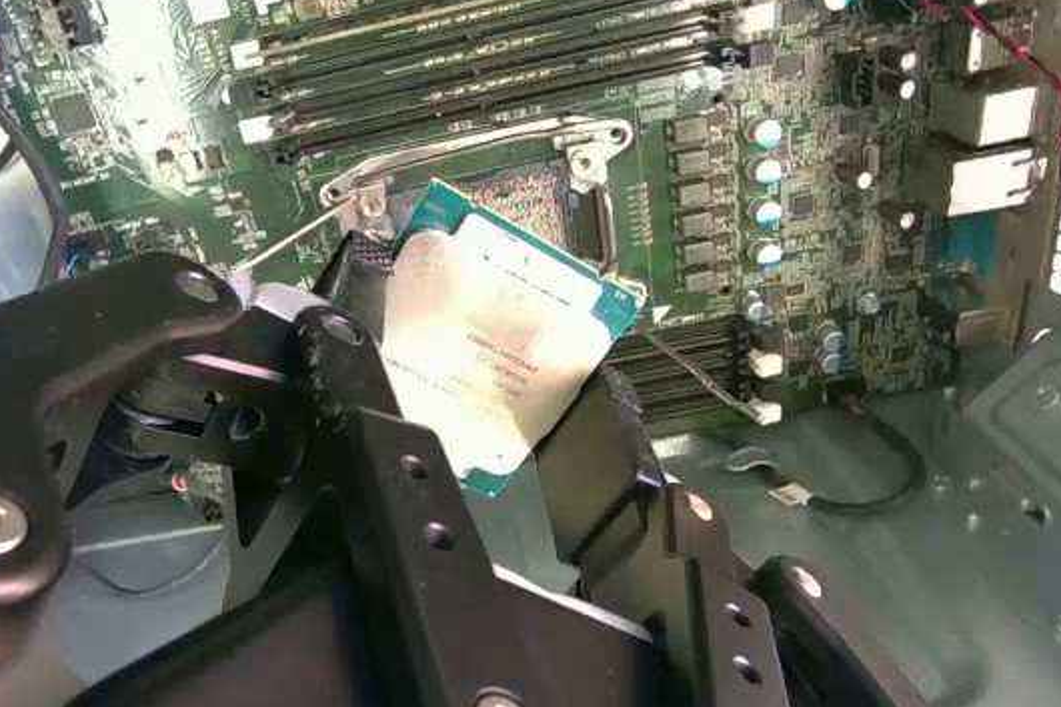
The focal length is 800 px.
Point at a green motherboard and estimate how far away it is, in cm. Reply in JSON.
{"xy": [679, 91], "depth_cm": 24.8}
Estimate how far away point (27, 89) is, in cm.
25.0
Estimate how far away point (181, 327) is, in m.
0.098
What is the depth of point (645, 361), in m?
0.293
